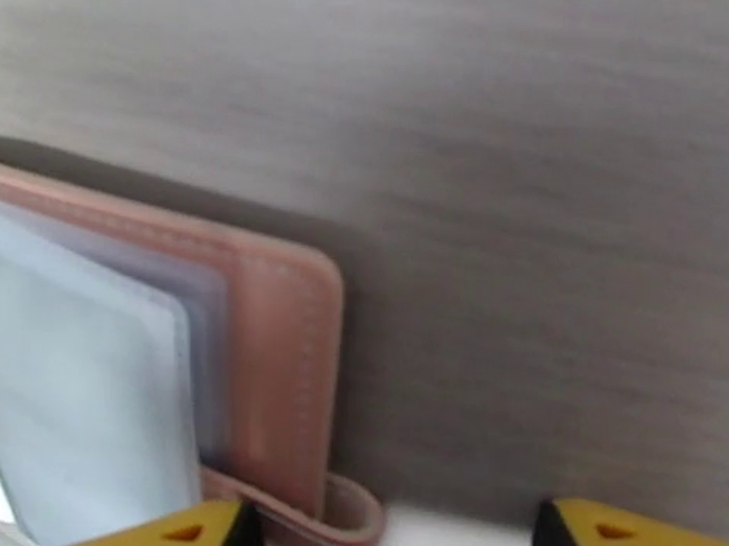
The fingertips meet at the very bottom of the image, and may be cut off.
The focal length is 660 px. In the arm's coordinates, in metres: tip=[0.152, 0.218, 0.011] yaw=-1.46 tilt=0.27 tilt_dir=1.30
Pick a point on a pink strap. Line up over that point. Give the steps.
Pink strap: at (337, 514)
Going straight down, the gripper lands at: (434, 513)
Offset right in the image ≈ -0.014 m
Offset up in the image ≈ 0.000 m
Image right, in the arm's axes = (cos(yaw), sin(yaw)) = (cos(-1.46), sin(-1.46)) = (0.111, -0.994)
Image up, in the arm's axes = (-sin(yaw), cos(yaw)) = (0.994, 0.111)
Move = offset right * image right + offset up * image up = -0.014 * (0.111, -0.994) + 0.000 * (0.994, 0.111) = (-0.002, 0.014) m
Target = tip + move = (0.152, 0.218) + (-0.002, 0.014) = (0.150, 0.232) m
Length of the move = sqrt((-0.002)^2 + 0.014^2) = 0.014 m
Lined up already (within 0.02 m)? 0.014 < 0.02, so yes
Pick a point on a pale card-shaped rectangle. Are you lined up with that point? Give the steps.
Pale card-shaped rectangle: at (58, 380)
Going straight down, the gripper lands at: (434, 513)
Offset right in the image ≈ -0.058 m
Offset up in the image ≈ 0.022 m
Image right, in the arm's axes = (cos(yaw), sin(yaw)) = (cos(-1.46), sin(-1.46)) = (0.111, -0.994)
Image up, in the arm's axes = (-sin(yaw), cos(yaw)) = (0.994, 0.111)
Move = offset right * image right + offset up * image up = -0.058 * (0.111, -0.994) + 0.022 * (0.994, 0.111) = (0.015, 0.060) m
Target = tip + move = (0.152, 0.218) + (0.015, 0.060) = (0.167, 0.278) m
Length of the move = sqrt(0.015^2 + 0.060^2) = 0.062 m
Lined up (within 0.02 m)? 0.062 >= 0.02, so no
